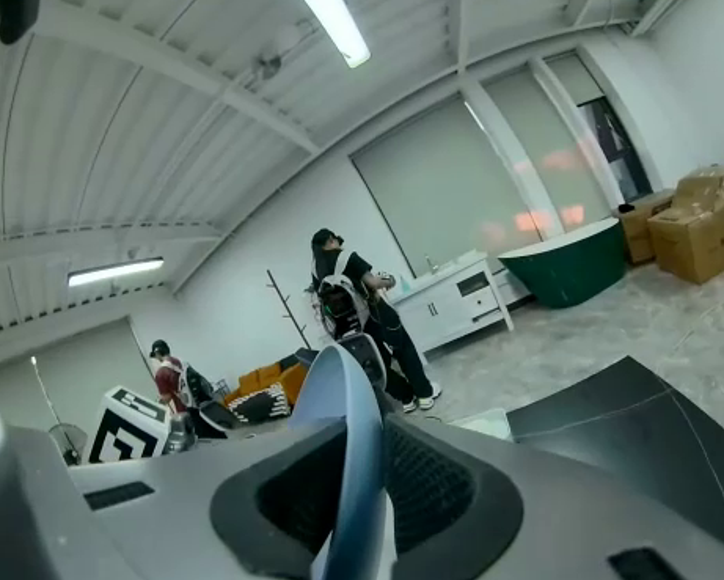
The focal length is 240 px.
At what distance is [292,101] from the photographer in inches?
74.87

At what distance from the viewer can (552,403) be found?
0.28 m

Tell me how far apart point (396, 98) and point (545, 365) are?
2.92 meters

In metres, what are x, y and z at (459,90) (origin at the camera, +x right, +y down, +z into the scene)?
(1.117, -2.393, 2.221)

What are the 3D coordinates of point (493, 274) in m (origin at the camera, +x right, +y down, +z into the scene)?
(1.495, -0.189, 2.468)

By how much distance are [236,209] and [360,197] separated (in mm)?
1746

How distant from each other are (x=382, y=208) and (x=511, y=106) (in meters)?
2.01

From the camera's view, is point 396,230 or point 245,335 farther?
point 245,335

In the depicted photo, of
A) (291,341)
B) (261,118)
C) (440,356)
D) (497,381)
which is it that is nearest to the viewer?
(497,381)

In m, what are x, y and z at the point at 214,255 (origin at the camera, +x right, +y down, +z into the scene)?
(-2.396, -0.572, 3.531)

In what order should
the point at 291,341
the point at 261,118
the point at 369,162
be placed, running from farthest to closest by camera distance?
1. the point at 291,341
2. the point at 369,162
3. the point at 261,118

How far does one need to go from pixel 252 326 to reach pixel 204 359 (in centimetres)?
155.0

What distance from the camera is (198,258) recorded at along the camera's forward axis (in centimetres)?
347.7

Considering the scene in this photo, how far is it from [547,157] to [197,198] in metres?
4.07

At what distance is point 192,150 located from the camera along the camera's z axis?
1.78m

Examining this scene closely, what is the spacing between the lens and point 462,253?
256.3 centimetres

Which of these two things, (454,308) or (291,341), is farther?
(291,341)

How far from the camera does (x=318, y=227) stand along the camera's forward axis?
2.96 meters

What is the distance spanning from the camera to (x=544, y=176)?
6.908 feet

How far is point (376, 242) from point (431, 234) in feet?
2.13

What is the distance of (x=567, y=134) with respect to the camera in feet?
6.29

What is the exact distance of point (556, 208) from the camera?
6.920ft

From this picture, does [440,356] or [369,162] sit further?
[369,162]
